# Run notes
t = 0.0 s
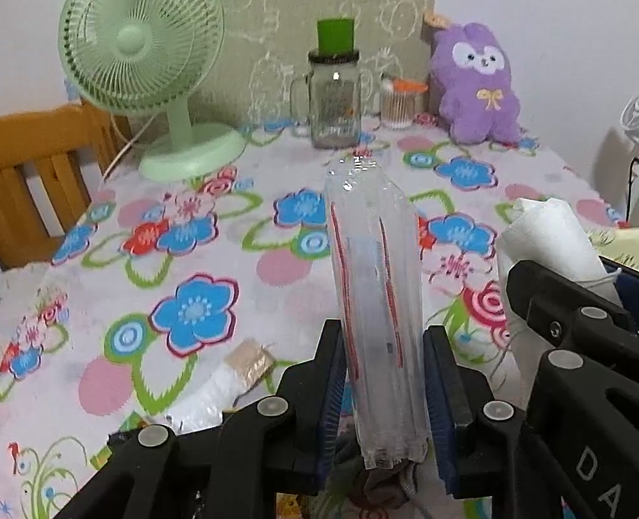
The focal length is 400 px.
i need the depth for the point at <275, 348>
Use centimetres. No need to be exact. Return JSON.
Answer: {"value_cm": 30}
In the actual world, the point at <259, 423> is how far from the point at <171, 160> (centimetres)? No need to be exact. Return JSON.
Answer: {"value_cm": 53}
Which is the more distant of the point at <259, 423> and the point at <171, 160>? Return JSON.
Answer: {"value": "point at <171, 160>"}
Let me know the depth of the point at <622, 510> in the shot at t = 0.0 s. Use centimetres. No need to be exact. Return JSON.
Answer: {"value_cm": 3}
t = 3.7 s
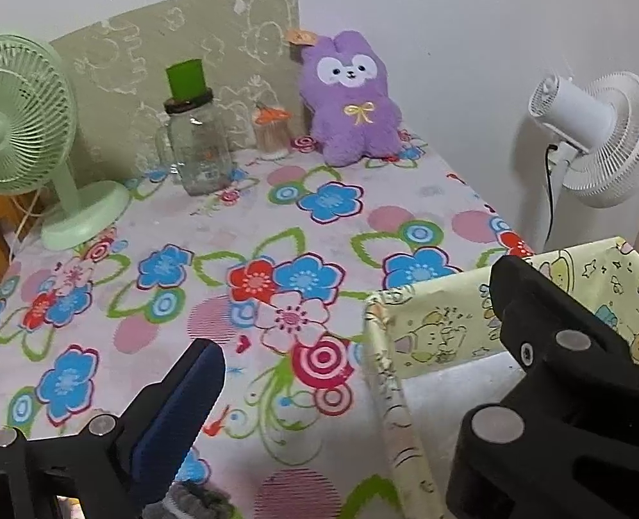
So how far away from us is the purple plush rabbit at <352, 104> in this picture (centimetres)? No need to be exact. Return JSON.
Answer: {"value_cm": 53}
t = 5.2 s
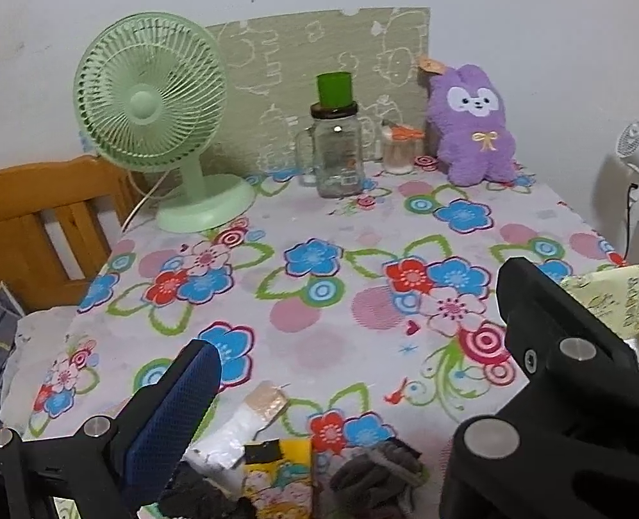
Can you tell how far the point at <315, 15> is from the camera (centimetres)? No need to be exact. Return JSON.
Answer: {"value_cm": 57}
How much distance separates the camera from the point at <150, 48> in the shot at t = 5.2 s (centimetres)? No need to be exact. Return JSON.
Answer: {"value_cm": 39}
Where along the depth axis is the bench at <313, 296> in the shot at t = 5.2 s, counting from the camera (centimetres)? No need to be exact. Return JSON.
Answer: {"value_cm": 43}
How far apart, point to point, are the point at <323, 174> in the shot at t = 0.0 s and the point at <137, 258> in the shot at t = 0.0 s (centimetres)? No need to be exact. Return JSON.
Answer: {"value_cm": 25}
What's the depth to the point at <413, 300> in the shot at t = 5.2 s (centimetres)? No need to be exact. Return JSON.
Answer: {"value_cm": 40}
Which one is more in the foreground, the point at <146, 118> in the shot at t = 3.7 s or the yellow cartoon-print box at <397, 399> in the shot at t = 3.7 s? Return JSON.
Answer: {"value": "yellow cartoon-print box at <397, 399> in the shot at t = 3.7 s"}
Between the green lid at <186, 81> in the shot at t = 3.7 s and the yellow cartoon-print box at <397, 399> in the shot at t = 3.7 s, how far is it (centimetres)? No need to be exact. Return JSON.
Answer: {"value_cm": 47}
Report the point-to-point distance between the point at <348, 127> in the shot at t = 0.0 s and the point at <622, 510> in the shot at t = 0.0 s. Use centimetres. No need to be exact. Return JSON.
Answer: {"value_cm": 55}
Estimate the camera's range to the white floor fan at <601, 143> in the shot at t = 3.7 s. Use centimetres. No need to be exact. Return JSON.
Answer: {"value_cm": 56}
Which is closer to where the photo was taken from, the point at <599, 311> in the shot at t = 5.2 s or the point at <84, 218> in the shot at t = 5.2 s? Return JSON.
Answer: {"value": "point at <599, 311> in the shot at t = 5.2 s"}
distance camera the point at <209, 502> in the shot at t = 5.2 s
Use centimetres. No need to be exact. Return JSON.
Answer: {"value_cm": 20}
